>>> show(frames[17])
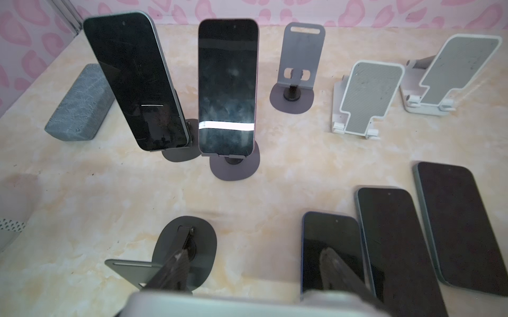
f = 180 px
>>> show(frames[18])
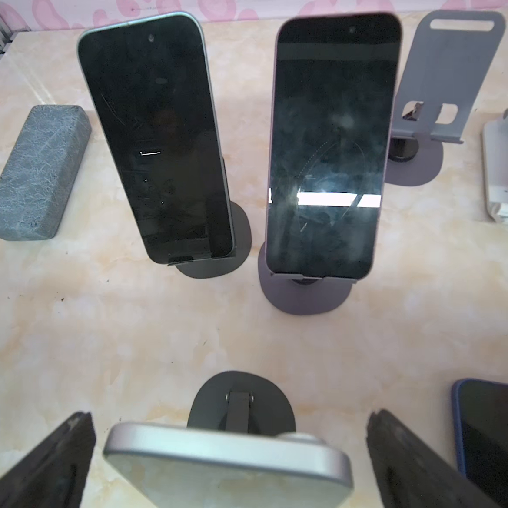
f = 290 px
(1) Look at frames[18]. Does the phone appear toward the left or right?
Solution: left
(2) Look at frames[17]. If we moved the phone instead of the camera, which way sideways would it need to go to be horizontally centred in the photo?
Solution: right
